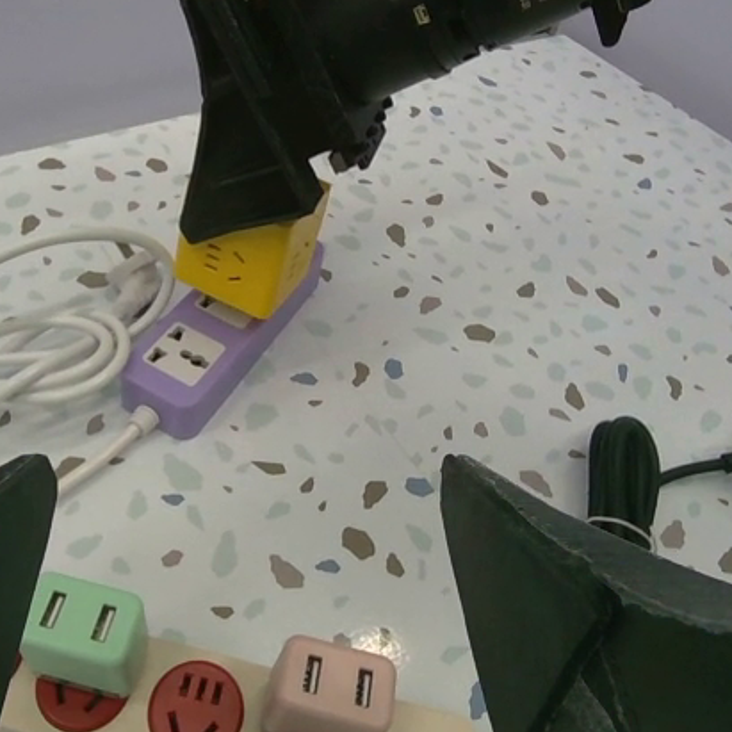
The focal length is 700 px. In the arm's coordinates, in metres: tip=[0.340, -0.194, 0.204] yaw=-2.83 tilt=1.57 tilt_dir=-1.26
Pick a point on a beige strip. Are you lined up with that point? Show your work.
Beige strip: pixel (184, 716)
Spot straight below the gripper: (222, 693)
Offset right in the picture ≈ -0.014 m
Offset up in the picture ≈ -0.009 m
Picture right, in the arm's axes = (cos(yaw), sin(yaw)) = (cos(-2.83), sin(-2.83)) = (-0.952, -0.307)
Picture up, in the arm's axes = (-sin(yaw), cos(yaw)) = (0.307, -0.952)
Move = offset right · picture right + offset up · picture up = -0.014 · (-0.952, -0.307) + (-0.009) · (0.307, -0.952) = (0.011, 0.013) m
New position = tip + move = (0.340, -0.194) + (0.011, 0.013) = (0.351, -0.181) m
Length of the move = √(0.011² + 0.013²) = 0.017 m
Lined up (within 0.02 m)? 0.017 < 0.02, so yes
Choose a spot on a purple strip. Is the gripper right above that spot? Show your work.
Purple strip: pixel (211, 348)
Spot straight below the gripper: (222, 693)
Offset right in the picture ≈ -0.015 m
Offset up in the picture ≈ 0.176 m
Picture right, in the arm's axes = (cos(yaw), sin(yaw)) = (cos(-2.83), sin(-2.83)) = (-0.952, -0.307)
Picture up, in the arm's axes = (-sin(yaw), cos(yaw)) = (0.307, -0.952)
Move = offset right · picture right + offset up · picture up = -0.015 · (-0.952, -0.307) + 0.176 · (0.307, -0.952) = (0.068, -0.163) m
New position = tip + move = (0.340, -0.194) + (0.068, -0.163) = (0.408, -0.357) m
Length of the move = √(0.068² + (-0.163)²) = 0.177 m
Lined up (within 0.02 m)? 0.177 ≥ 0.02, so no
